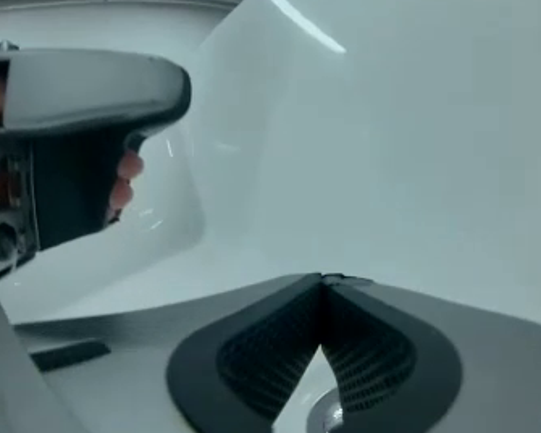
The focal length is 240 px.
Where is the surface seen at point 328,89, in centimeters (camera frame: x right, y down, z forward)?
(6.4, -14.4, 24.8)

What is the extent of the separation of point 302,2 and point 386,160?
0.753ft

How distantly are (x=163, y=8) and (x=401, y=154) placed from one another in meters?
3.907

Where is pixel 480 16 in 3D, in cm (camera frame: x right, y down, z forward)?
(16.2, -15.0, 10.3)

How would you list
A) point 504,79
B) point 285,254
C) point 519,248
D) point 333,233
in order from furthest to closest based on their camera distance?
point 285,254, point 333,233, point 519,248, point 504,79

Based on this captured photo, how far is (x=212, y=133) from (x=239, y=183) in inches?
5.43

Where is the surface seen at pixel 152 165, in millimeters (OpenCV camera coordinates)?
(-302, -116, 605)

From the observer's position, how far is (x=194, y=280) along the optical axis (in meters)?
0.561

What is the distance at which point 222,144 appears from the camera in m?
0.467

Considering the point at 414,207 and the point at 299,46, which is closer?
the point at 414,207

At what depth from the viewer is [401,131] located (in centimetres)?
20.0

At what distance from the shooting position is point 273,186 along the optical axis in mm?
374

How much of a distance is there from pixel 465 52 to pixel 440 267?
0.202m

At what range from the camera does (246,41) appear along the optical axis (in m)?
0.340

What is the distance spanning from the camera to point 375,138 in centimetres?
22.4

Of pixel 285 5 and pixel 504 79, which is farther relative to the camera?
pixel 285 5

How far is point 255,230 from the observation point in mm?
432

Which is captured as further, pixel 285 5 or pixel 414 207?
pixel 285 5

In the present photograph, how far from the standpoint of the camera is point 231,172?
457 mm

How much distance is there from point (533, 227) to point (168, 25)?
3.925 m

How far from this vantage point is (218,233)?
1.721ft

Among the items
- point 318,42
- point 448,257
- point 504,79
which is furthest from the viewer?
point 318,42

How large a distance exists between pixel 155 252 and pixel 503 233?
24.42 inches
